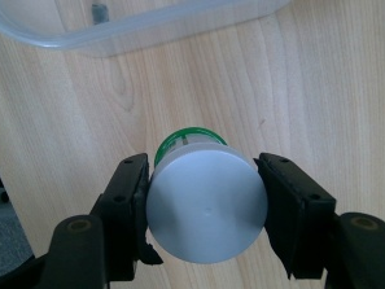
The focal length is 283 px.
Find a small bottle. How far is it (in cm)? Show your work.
Location: (205, 206)
Endpoints: (173, 256), (236, 151)
Apparent size = sqrt((236 - 173)^2 + (256 - 151)^2) = 122 px
True size: about 3.8 cm
Depth = focal length * true size / apparent size = 283 * 3.8 / 122 = 8.8 cm
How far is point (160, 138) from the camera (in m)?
0.229
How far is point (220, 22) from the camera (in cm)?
21.0
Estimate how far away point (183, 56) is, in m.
0.214
